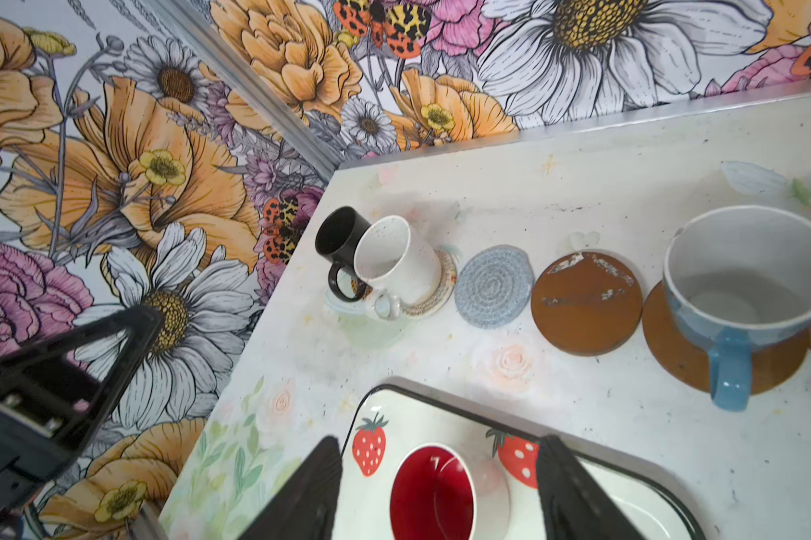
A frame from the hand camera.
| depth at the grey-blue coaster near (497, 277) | 41.6 cm |
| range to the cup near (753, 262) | 24.2 cm |
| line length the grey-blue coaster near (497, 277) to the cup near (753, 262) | 23.7 cm |
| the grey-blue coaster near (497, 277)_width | 10.5 cm |
